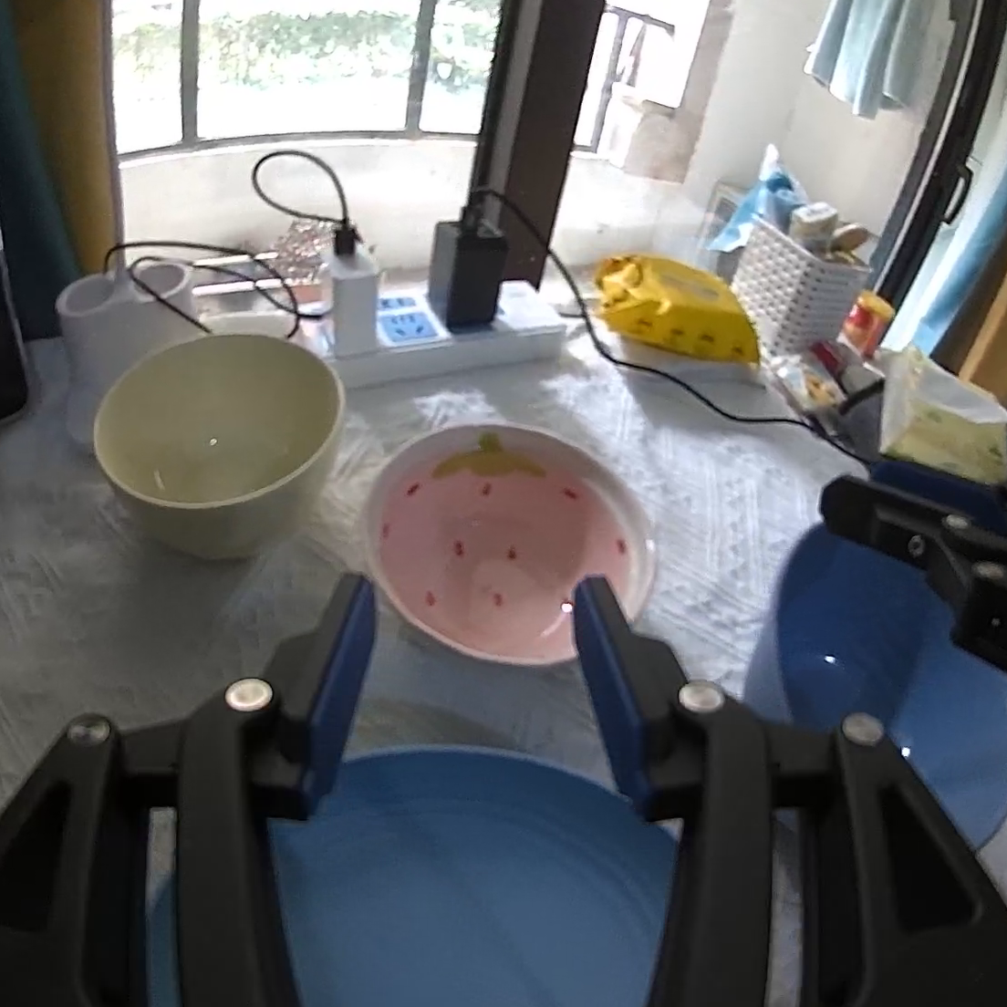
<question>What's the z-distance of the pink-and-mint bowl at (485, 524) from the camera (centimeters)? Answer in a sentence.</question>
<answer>From the lens, the pink-and-mint bowl at (485, 524) is about 27.6 centimeters away.</answer>
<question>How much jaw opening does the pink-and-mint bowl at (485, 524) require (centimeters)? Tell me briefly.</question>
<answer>The pink-and-mint bowl at (485, 524) is approximately 11.9 centimeters in width.</answer>
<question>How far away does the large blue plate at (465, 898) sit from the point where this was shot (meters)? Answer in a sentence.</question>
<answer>Seen from the camera, the large blue plate at (465, 898) lies at a depth of 0.154 meters.</answer>
